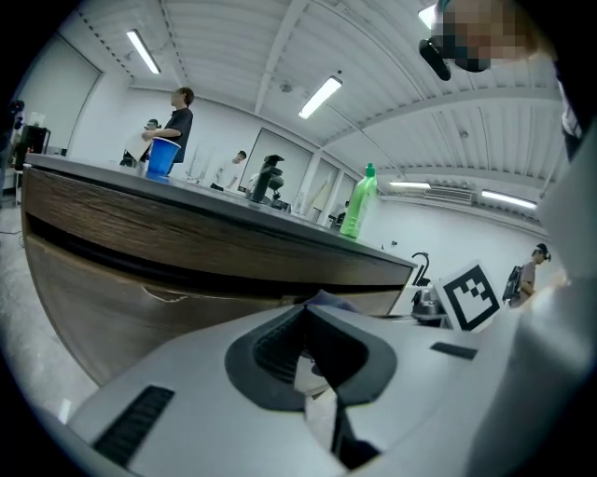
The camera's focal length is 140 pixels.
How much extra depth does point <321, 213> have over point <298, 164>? That's about 0.67 m.
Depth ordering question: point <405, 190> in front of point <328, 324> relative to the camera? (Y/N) N
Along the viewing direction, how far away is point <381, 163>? It's roughly 3.31 m from the lens.
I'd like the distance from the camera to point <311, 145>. 3.54 m, roughly.
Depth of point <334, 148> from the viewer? Somewhere near 3.48 m.
